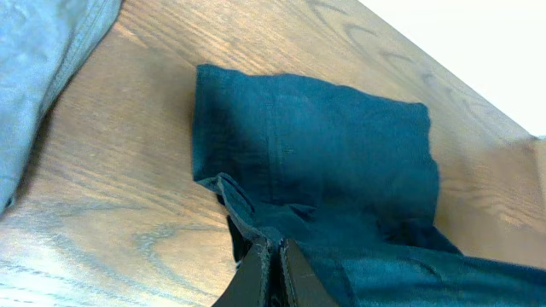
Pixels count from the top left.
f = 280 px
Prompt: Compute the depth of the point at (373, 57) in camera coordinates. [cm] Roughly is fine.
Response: Somewhere near 57 centimeters.

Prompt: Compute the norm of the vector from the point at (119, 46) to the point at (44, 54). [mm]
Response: About 82 millimeters apart.

